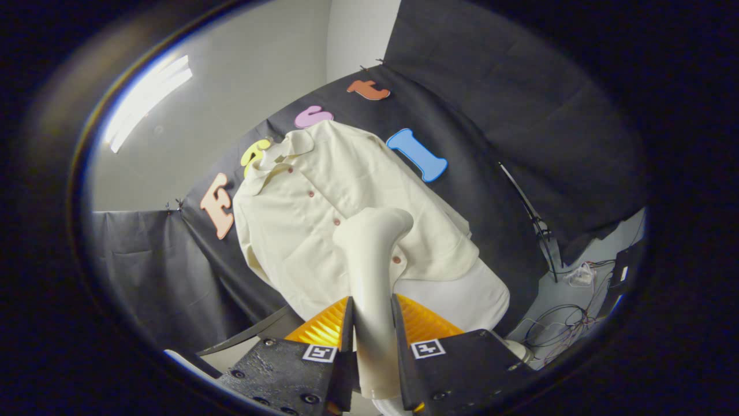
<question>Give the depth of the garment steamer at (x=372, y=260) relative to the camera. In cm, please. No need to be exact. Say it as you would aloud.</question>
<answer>fifteen centimetres</answer>
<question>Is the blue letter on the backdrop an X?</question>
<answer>No, the blue letter is an I.</answer>
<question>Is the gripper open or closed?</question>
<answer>Closed around a pale handle</answer>
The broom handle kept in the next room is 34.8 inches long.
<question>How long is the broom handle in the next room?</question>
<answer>34.8 inches</answer>
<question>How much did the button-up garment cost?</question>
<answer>Can't tell from the photo</answer>
